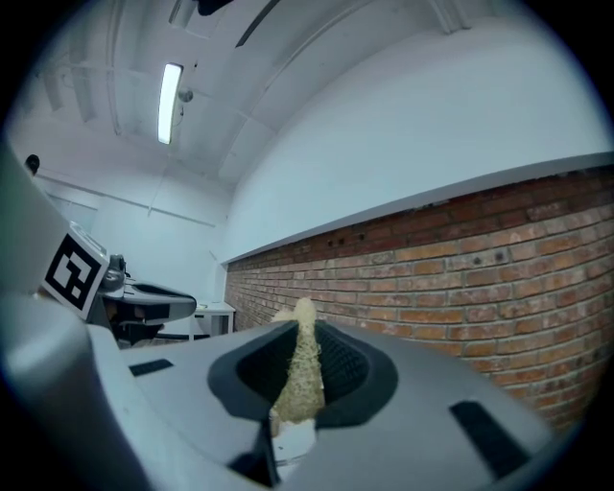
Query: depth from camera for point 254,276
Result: It's roughly 145.2 cm from the lens.
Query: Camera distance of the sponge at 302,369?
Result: About 9.1 cm.
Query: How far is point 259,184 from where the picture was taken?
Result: The depth is 157.0 cm.
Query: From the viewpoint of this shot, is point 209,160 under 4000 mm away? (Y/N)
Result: Y
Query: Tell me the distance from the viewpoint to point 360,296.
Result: Roughly 61.1 cm from the viewpoint.
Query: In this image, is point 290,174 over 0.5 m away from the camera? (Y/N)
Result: Y
